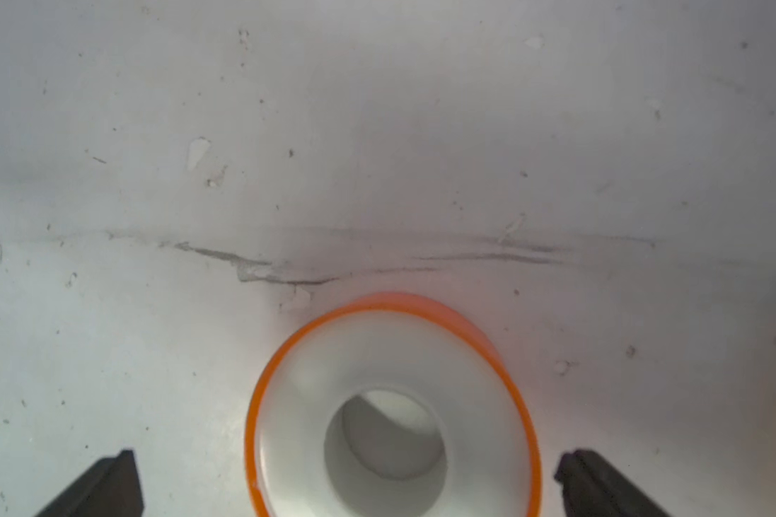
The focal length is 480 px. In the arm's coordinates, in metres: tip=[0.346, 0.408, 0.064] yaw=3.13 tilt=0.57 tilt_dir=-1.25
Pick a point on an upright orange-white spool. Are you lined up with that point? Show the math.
Upright orange-white spool: at (478, 457)
Where the gripper would land: (377, 404)
Gap right in the image ≈ 0.027 m
Gap up in the image ≈ -0.004 m
Image right, in the arm's axes = (cos(yaw), sin(yaw)) = (cos(3.13), sin(3.13)) = (-1.000, 0.012)
Image up, in the arm's axes = (-sin(yaw), cos(yaw)) = (-0.012, -1.000)
Move = gap right × image right + gap up × image up = 0.027 × (-1.000, 0.012) + (-0.004) × (-0.012, -1.000) = (-0.027, 0.004) m
Goal = tip + move = (0.346, 0.408) + (-0.027, 0.004) = (0.319, 0.412) m
Distance to move = √((-0.027)² + 0.004²) = 0.027 m
Lined up (within 0.02 m)? 0.027 ≥ 0.02, so no
